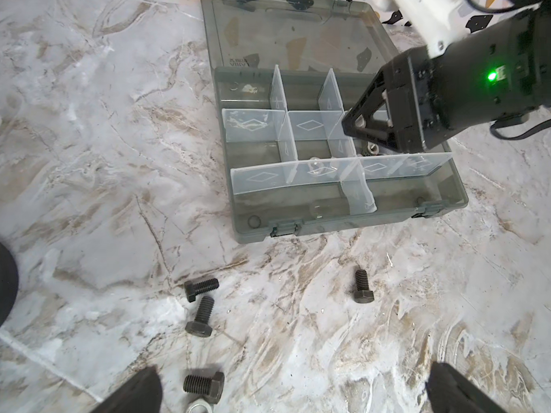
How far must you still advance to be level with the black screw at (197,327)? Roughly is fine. 12 cm.
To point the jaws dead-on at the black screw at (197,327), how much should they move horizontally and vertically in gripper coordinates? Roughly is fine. Left by 9 cm, then down by 11 cm.
